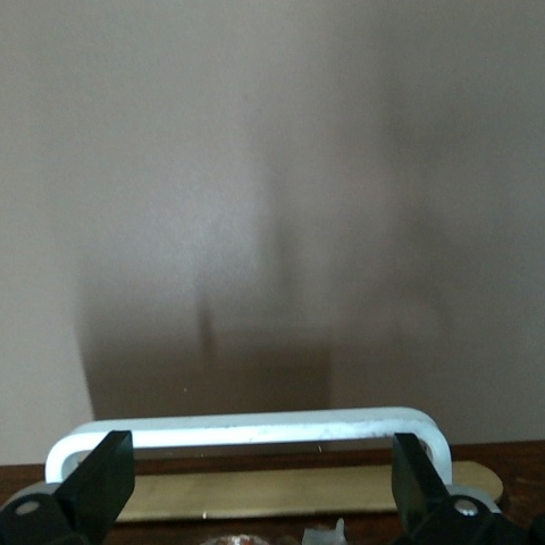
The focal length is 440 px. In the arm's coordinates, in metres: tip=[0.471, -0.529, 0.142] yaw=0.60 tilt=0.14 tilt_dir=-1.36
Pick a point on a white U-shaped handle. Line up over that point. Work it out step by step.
White U-shaped handle: at (337, 425)
Where the gripper would land: (268, 420)
Error right in the picture ~ 0.028 m
Error up in the picture ~ -0.002 m
Picture right, in the arm's axes = (cos(yaw), sin(yaw)) = (cos(0.60), sin(0.60)) = (0.825, 0.565)
Picture up, in the arm's axes = (-sin(yaw), cos(yaw)) = (-0.565, 0.825)
Move = error right * picture right + error up * picture up = 0.028 * (0.825, 0.565) + (-0.002) * (-0.565, 0.825) = (0.024, 0.014) m
Target = tip + move = (0.471, -0.529) + (0.024, 0.014) = (0.495, -0.515) m
Length of the move = sqrt(0.024**2 + 0.014**2) = 0.028 m
Already lined up (within 0.02 m)? 0.028 >= 0.02, so no
